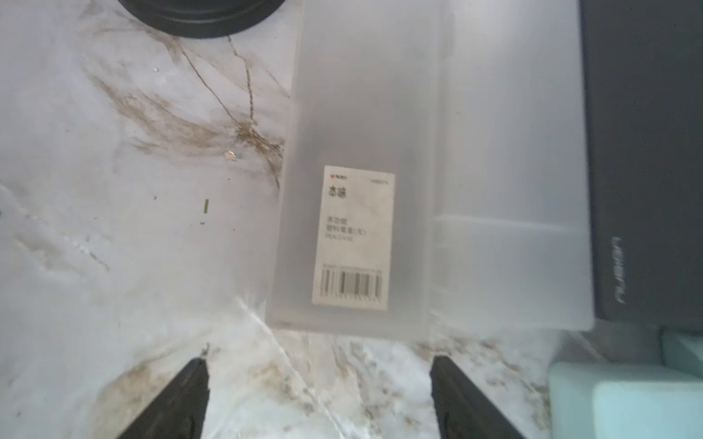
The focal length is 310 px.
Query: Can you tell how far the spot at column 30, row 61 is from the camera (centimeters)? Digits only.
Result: 13.7
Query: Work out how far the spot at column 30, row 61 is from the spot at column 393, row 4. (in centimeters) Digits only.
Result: 19.0
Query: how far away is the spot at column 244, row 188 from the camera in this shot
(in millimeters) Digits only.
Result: 151
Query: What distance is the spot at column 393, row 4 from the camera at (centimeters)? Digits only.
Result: 15.3
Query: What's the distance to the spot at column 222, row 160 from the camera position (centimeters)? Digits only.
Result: 15.0
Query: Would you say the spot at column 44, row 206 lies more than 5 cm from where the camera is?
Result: Yes.
